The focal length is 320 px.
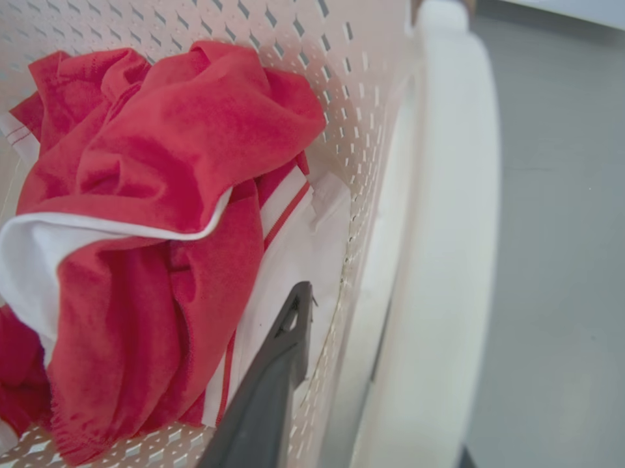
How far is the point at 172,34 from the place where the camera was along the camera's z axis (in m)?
0.150

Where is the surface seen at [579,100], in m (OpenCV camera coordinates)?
(0.162, -0.081, 0.183)

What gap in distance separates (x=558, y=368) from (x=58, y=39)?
33.7 cm

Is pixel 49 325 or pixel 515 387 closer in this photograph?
pixel 49 325

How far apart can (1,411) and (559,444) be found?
0.274 m

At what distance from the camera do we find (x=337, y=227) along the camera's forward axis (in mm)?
153

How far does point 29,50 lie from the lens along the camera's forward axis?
0.184m

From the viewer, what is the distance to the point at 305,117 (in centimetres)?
12.8

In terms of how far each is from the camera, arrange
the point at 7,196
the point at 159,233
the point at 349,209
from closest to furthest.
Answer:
the point at 159,233, the point at 349,209, the point at 7,196

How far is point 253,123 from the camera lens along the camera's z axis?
11.9cm

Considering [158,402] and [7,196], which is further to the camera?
[7,196]

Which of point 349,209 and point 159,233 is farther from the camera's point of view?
point 349,209

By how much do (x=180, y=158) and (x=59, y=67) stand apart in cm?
14.5

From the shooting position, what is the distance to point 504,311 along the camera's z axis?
18.6 cm

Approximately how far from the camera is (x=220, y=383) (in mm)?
154

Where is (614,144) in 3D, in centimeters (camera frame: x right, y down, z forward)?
(18.1, -5.4, 17.9)

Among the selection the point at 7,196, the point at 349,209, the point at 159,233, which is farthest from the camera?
the point at 7,196

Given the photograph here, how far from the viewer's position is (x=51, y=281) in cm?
11.4

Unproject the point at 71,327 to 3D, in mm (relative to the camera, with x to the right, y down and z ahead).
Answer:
(-82, 32, 113)

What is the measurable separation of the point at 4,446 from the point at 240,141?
0.148 meters

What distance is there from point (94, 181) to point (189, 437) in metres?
0.125

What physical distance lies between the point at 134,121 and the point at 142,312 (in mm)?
71

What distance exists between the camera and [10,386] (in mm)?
130
